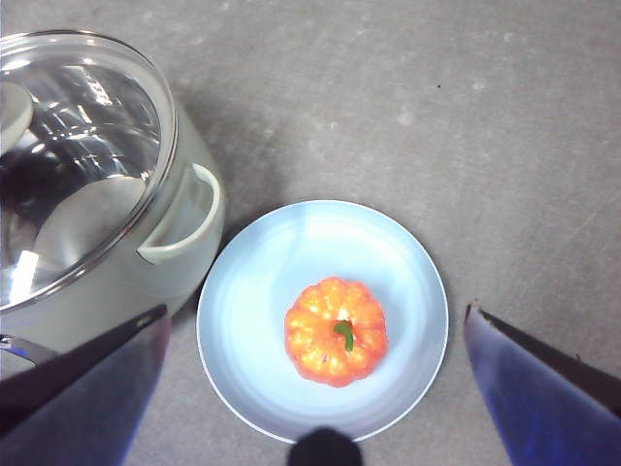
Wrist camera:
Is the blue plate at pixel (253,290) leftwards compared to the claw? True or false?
True
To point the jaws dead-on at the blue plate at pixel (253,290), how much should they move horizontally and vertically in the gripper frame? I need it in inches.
Left: 2 inches, down: 5 inches
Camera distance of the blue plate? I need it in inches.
About 15 inches
